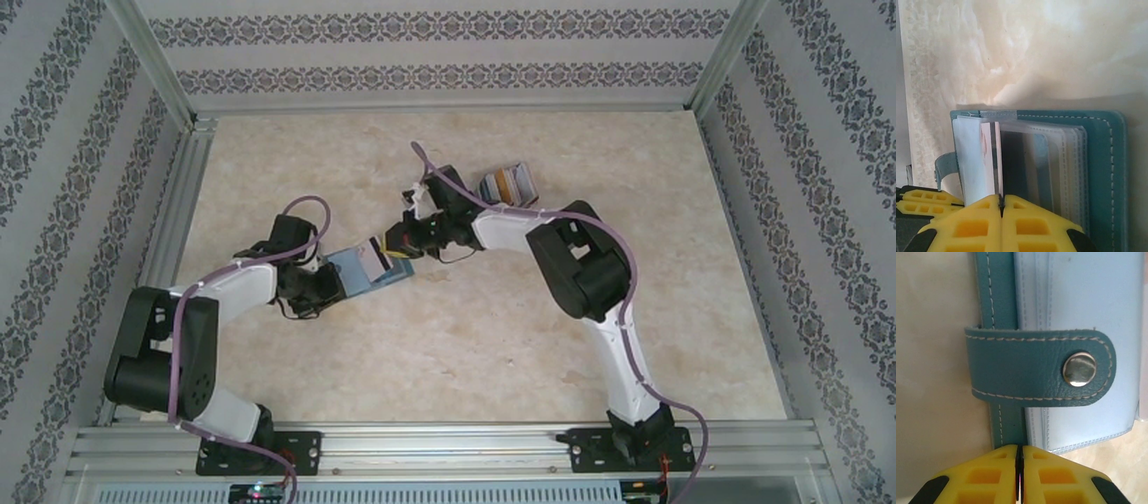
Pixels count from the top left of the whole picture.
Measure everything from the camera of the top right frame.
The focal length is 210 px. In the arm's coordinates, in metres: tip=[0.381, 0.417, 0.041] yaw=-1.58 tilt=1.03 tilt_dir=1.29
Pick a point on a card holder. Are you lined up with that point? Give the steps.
Card holder: at (1117, 173)
Where the gripper would land if lowered vertically: (1035, 194)
Gap right in the picture ≈ 0.036 m
Gap up in the picture ≈ 0.023 m
Picture right, in the arm's axes = (cos(yaw), sin(yaw)) = (cos(-1.58), sin(-1.58)) = (-0.009, -1.000)
Picture up, in the arm's axes = (-sin(yaw), cos(yaw)) = (1.000, -0.009)
Move = gap right × picture right + gap up × picture up = 0.036 × (-0.009, -1.000) + 0.023 × (1.000, -0.009) = (0.023, -0.036) m
Goal = tip + move = (0.381, 0.417) + (0.023, -0.036) = (0.404, 0.381) m
Length of the move = √(0.023² + (-0.036)²) = 0.043 m
Lined up (within 0.02 m)? 0.043 ≥ 0.02, so no
